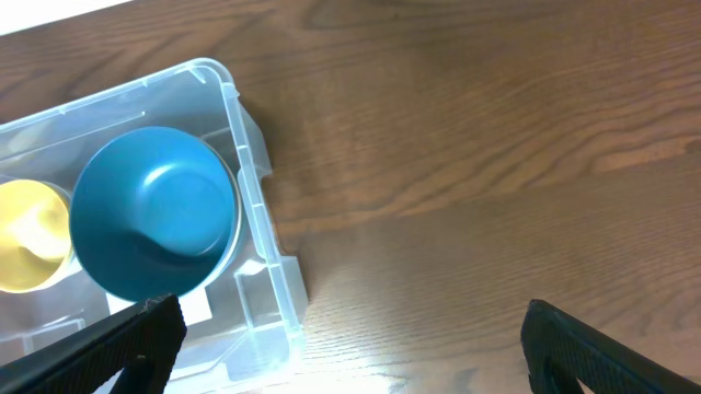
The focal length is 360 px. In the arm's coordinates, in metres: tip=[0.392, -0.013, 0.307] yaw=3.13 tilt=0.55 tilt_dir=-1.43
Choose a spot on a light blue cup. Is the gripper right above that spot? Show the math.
Light blue cup: at (157, 200)
Where the gripper would land: (374, 257)
Gap right in the image ≈ -0.241 m
Gap up in the image ≈ 0.062 m
Image right, in the arm's axes = (cos(yaw), sin(yaw)) = (cos(3.13), sin(3.13)) = (-1.000, 0.012)
Image up, in the arm's axes = (-sin(yaw), cos(yaw)) = (-0.012, -1.000)
Move = gap right × image right + gap up × image up = -0.241 × (-1.000, 0.012) + 0.062 × (-0.012, -1.000) = (0.240, -0.065) m
Goal = tip + move = (0.392, -0.013) + (0.240, -0.065) = (0.632, -0.078) m
Distance to move = √(0.240² + (-0.065)²) = 0.249 m
Lined up (within 0.02 m)? 0.249 ≥ 0.02, so no
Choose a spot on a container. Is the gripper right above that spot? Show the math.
Container: at (222, 348)
Where the gripper would land: (374, 257)
Gap right in the image ≈ -0.177 m
Gap up in the image ≈ -0.108 m
Image right, in the arm's axes = (cos(yaw), sin(yaw)) = (cos(3.13), sin(3.13)) = (-1.000, 0.012)
Image up, in the arm's axes = (-sin(yaw), cos(yaw)) = (-0.012, -1.000)
Move = gap right × image right + gap up × image up = -0.177 × (-1.000, 0.012) + (-0.108) × (-0.012, -1.000) = (0.178, 0.106) m
Goal = tip + move = (0.392, -0.013) + (0.178, 0.106) = (0.570, 0.093) m
Distance to move = √(0.178² + 0.106²) = 0.207 m
Lined up (within 0.02 m)? 0.207 ≥ 0.02, so no
